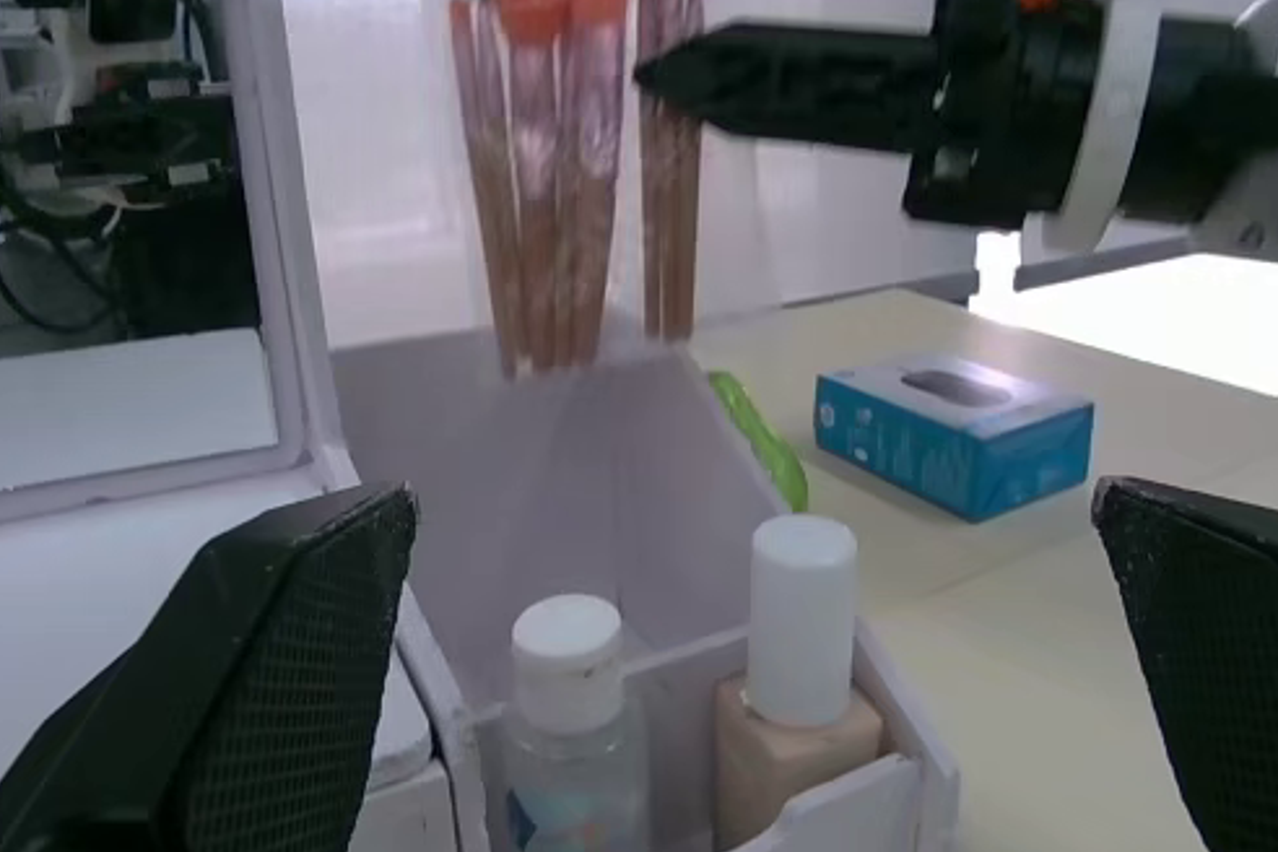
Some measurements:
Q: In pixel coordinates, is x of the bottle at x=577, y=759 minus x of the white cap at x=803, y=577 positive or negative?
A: negative
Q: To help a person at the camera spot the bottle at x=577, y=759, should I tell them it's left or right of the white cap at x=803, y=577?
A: left
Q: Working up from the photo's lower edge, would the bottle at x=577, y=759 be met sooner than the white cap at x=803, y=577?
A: yes
